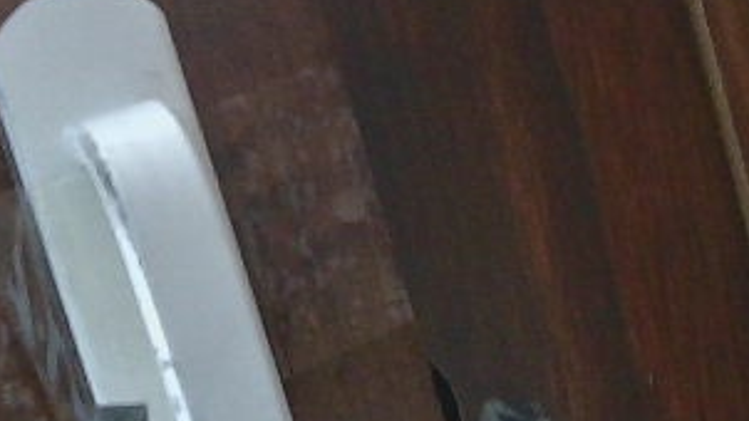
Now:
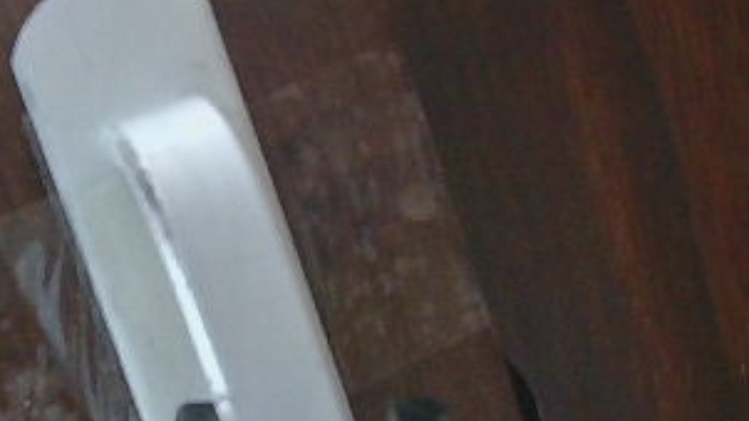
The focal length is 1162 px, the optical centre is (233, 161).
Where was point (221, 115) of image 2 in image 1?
[175, 119]
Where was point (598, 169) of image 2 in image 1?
[520, 189]
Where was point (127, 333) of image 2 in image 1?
[78, 320]
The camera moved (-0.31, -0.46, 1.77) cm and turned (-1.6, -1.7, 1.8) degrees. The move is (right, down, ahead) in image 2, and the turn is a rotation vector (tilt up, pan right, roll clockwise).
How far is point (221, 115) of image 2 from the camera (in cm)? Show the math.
Same point in image 1: (175, 119)
Lens distortion: small
With the camera's turn undone = (175, 119) rotated by (1.6, 1.7, -1.8) degrees = (208, 88)
Parallax in y = 88 − 115 = -27 px
Pixels from centre = 88 − 161 = -73 px
Depth = (focal length × move down − pixels from centre × move ahead) / parallax = (1162 × (-0.46) − (-73) × 1.77) / (-27) = (-534.52 − (-129.21)) / (-27) = -405.31 / (-27) = 15.0 cm
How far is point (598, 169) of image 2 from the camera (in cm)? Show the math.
Same point in image 1: (520, 189)
Lens distortion: small
With the camera's turn undone = (520, 189) rotated by (1.6, 1.7, -1.8) degrees = (557, 147)
Parallax in x = 557 − 598 = -41 px
Pixels from centre = 557 − 233 = 324 px
Depth = (focal length × move right − pixels from centre × move ahead) / parallax = (1162 × (-0.31) − 324 × 1.77) / (-41) = (-360.22 − 573.48) / (-41) = -933.7 / (-41) = 22.8 cm
